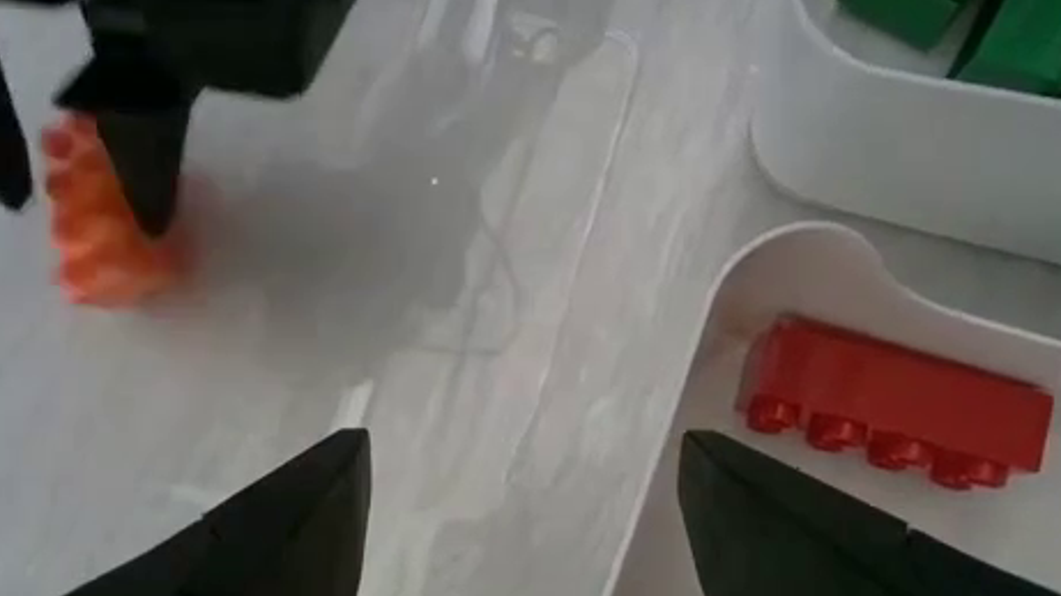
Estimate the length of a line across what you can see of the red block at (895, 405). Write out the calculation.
Physical span ≈ 3.3 cm
Opposite edges: (878, 467), (912, 349)
Span in pixels = √((912 - 878)² + (467 - 349)²) = 123 px
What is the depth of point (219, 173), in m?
0.28
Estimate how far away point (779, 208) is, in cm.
23.6
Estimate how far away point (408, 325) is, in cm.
25.0
